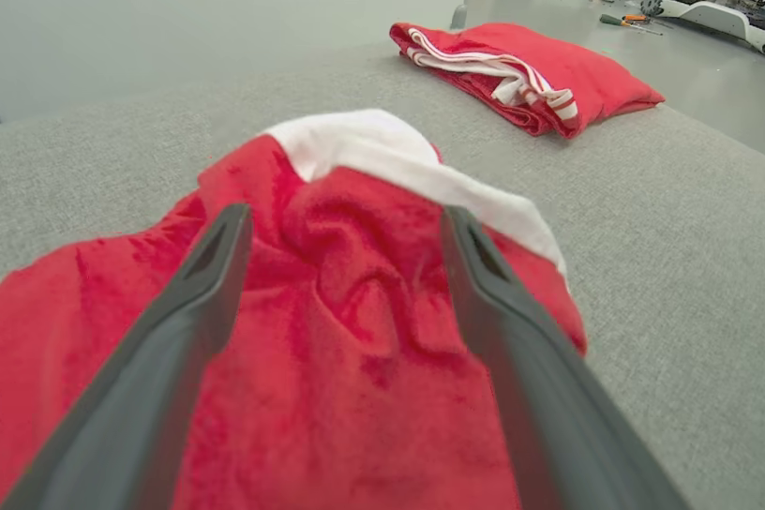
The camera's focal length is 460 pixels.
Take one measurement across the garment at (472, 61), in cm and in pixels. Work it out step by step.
True size: about 20.5 cm
Opposite edges: (390, 33), (620, 113)
Apparent size = sqrt((620 - 390)^2 + (113 - 33)^2) = 244 px
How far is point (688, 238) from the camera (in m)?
0.272
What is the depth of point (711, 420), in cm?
18.1
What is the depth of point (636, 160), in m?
0.332
